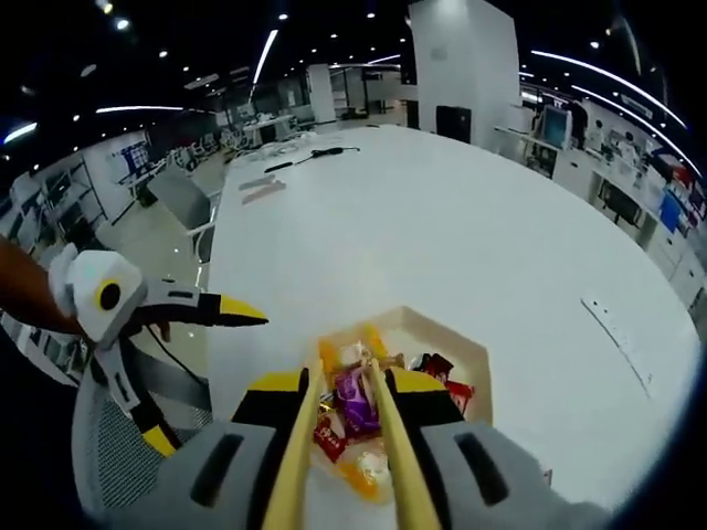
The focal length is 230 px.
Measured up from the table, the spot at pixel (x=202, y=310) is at 0.12 m.
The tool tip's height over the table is 0.13 m.
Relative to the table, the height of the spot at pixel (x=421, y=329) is 0.02 m.
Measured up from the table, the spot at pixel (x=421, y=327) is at 0.02 m.
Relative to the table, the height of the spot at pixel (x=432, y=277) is 0.00 m.
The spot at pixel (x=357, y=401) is 0.03 m above the table.
